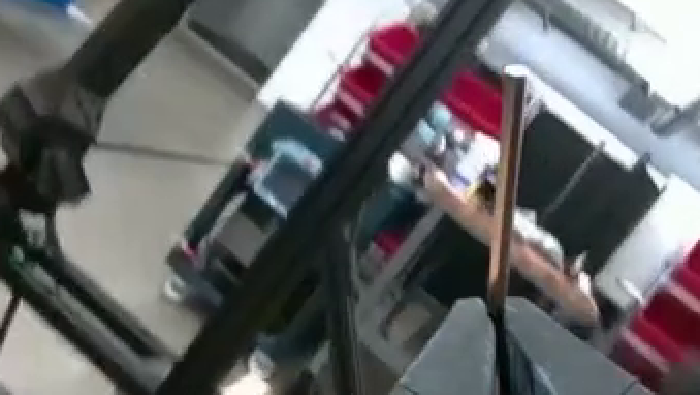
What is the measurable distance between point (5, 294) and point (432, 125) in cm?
152.0

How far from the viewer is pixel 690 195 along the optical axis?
361.3 centimetres

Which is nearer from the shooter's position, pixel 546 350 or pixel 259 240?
pixel 546 350

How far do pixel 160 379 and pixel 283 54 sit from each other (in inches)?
183.43

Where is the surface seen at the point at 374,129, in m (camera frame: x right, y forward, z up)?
(0.021, 0.542, 0.055)

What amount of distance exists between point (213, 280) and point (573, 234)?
1.977 meters

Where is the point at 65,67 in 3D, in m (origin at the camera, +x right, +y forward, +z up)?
(-0.259, 0.643, 0.119)

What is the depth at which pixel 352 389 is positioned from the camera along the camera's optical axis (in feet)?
1.801

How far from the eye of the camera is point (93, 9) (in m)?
4.575

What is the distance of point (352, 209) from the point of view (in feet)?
1.805

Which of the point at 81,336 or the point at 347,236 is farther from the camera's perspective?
the point at 81,336

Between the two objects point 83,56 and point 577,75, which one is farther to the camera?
point 577,75

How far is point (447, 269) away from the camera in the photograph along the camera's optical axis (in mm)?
2834

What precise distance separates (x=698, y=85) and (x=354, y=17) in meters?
2.390

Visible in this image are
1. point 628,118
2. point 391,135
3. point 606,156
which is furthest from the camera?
point 628,118

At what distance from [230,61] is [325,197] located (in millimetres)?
4861

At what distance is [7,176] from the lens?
0.636 metres

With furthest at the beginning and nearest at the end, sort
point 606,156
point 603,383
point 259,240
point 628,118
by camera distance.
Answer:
point 628,118
point 606,156
point 259,240
point 603,383

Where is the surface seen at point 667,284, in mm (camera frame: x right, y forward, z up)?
(1530, 3054, -417)

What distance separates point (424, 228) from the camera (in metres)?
2.381

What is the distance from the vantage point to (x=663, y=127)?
13.257 ft

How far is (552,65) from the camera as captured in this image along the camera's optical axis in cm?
435.8

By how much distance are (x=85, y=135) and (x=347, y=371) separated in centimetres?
31.9
